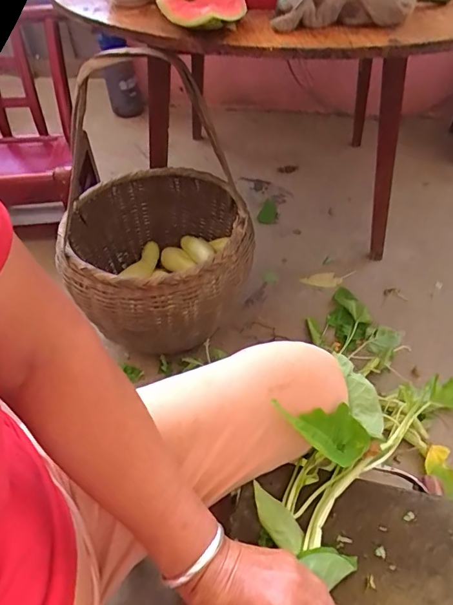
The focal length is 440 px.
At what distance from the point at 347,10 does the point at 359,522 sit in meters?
0.63

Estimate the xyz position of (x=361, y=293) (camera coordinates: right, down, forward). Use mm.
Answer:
(359, -25, 1169)

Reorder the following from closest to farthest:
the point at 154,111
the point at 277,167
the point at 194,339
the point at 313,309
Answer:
the point at 194,339
the point at 154,111
the point at 313,309
the point at 277,167

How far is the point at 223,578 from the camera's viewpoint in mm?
345

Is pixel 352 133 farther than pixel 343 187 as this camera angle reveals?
Yes

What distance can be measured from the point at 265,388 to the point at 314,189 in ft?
3.71

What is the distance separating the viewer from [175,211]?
1.10 metres

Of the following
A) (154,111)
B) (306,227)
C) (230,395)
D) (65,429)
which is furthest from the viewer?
(306,227)

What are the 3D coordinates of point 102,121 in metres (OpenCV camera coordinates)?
(-0.436, -0.635, 1.543)

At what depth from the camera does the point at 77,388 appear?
1.037ft

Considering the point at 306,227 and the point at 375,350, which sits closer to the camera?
the point at 375,350

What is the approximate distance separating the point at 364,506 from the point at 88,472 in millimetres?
279

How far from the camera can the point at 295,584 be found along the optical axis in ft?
1.09

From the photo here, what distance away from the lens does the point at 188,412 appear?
41.7 cm

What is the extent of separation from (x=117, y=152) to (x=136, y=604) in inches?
51.64

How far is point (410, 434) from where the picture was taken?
2.868ft

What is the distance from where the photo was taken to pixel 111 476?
334mm

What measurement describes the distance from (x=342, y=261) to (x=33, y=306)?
1050 millimetres

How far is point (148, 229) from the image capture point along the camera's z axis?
112.3 centimetres

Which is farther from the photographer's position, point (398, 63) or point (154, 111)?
point (154, 111)

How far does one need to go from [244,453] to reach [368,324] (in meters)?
0.73

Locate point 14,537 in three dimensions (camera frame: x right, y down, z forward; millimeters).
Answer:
(-131, 145, 272)

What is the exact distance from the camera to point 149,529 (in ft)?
1.12
